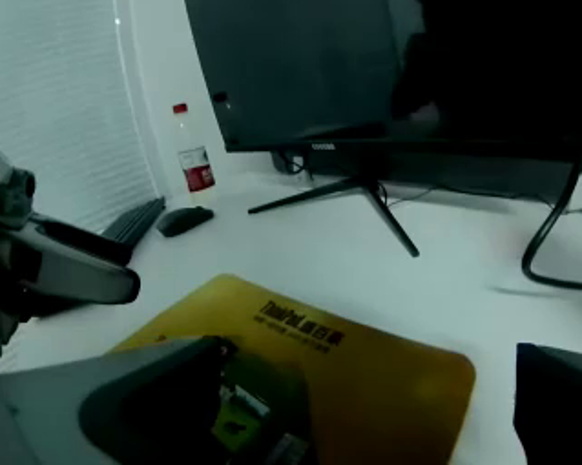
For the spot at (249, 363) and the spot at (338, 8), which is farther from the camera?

spot at (338, 8)

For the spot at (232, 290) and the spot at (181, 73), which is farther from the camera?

spot at (181, 73)

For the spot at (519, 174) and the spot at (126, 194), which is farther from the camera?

spot at (126, 194)

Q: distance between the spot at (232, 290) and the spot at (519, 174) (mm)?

379

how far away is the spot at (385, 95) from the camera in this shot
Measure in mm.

265

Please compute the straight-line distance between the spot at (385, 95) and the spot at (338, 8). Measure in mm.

114

